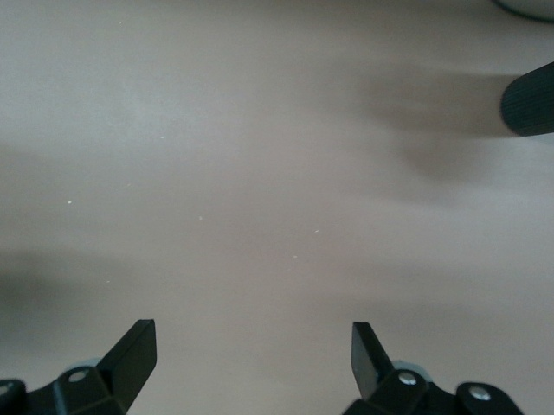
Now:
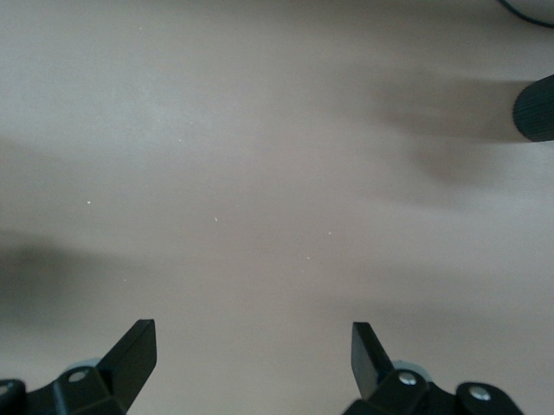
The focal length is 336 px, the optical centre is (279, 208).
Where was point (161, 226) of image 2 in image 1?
[145, 226]
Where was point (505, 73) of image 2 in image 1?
[493, 66]
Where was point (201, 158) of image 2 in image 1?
[184, 156]
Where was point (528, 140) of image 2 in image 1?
[516, 134]
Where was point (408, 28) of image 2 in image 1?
[394, 21]
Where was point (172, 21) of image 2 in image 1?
[153, 15]
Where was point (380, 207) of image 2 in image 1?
[368, 204]
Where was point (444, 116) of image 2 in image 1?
[431, 111]
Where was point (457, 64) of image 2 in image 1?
[444, 58]
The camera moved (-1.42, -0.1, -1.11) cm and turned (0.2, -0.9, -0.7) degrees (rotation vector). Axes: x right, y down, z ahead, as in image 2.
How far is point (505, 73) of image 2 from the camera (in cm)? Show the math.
Same point in image 1: (493, 66)
Lens distortion: small
Corrected for the turn = (493, 66) rotated by (-0.2, 0.9, 0.7) degrees = (502, 69)
Disparity in y = 69 - 73 = -4 px, too small to triangulate
Depth ~ 52.4 cm
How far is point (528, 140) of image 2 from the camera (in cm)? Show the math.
Same point in image 1: (516, 134)
Lens distortion: small
Corrected for the turn = (516, 134) rotated by (-0.2, 0.9, 0.7) degrees = (525, 137)
Disparity in x = 525 - 528 = -3 px, too small to triangulate
Depth ~ 53.3 cm
